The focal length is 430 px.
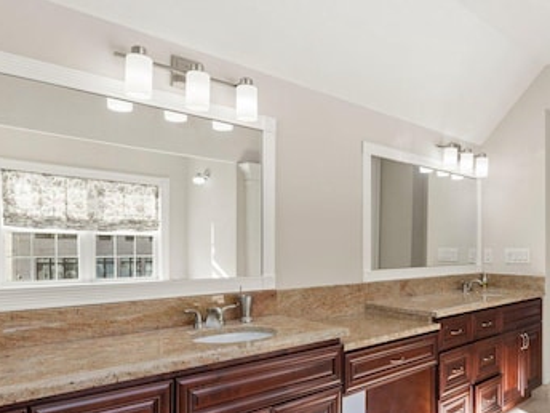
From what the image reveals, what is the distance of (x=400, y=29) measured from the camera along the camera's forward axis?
262 centimetres

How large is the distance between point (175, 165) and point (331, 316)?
1259mm

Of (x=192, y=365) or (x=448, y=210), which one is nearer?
(x=192, y=365)

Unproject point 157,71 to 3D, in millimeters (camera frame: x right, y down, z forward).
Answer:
(-509, -607, 2156)

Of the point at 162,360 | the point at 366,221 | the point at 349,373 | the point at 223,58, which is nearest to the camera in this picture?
the point at 162,360

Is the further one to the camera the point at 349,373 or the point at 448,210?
the point at 448,210

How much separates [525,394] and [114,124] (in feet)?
10.9

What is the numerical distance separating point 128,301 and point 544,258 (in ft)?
10.2

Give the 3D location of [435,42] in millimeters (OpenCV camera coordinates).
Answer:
(1079, -1081, 2812)

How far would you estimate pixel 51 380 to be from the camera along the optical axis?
1317 millimetres

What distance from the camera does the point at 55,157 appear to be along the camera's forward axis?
1.93 m

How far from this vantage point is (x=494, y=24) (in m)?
2.89

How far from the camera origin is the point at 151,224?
2124mm

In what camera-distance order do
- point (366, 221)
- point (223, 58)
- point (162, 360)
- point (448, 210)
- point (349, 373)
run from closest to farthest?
point (162, 360)
point (349, 373)
point (223, 58)
point (366, 221)
point (448, 210)

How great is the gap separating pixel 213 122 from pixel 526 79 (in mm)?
2759

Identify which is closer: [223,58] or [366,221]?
[223,58]

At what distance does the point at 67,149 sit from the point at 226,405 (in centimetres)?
121

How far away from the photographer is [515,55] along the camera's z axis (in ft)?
10.5

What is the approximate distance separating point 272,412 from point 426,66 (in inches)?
94.7

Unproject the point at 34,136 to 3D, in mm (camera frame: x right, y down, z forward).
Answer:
(-907, -259, 1900)

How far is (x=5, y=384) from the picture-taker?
1286 mm

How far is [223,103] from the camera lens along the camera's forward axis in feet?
7.68

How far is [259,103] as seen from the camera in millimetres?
2456
